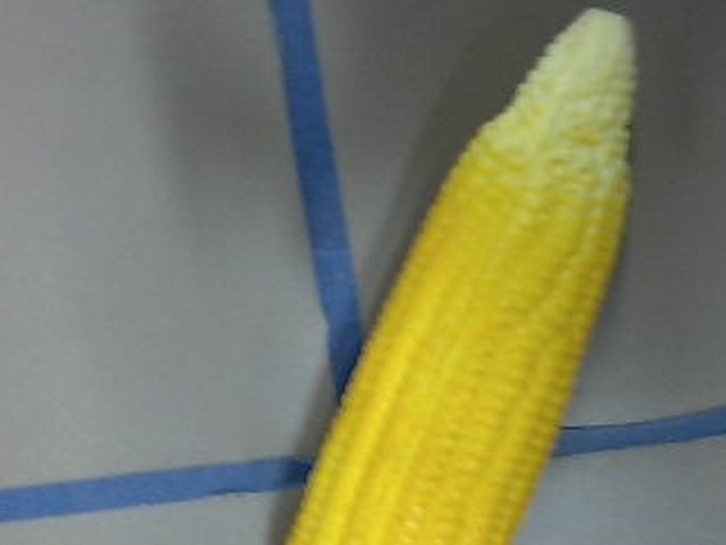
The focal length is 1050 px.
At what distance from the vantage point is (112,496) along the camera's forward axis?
0.30 metres

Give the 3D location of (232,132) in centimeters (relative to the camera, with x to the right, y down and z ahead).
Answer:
(-3.2, -3.5, 26.7)

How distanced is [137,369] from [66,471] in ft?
0.12

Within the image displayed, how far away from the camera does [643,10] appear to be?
25.4cm

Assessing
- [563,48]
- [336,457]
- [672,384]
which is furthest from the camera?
[672,384]

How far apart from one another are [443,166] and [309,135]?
35mm

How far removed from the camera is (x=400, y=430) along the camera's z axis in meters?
0.24

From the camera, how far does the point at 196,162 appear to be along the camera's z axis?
10.63 inches

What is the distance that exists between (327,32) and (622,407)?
0.13 metres

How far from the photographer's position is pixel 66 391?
0.949 ft

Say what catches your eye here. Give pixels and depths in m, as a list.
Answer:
- corn [457, 407]: 0.237 m

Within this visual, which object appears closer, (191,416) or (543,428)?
(543,428)

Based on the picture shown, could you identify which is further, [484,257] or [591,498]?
[591,498]

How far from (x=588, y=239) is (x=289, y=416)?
0.337ft

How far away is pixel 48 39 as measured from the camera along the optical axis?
0.26 metres

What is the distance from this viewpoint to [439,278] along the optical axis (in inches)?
9.31

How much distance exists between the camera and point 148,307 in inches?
11.08

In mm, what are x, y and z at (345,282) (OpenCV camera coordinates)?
(-4, 3, 276)
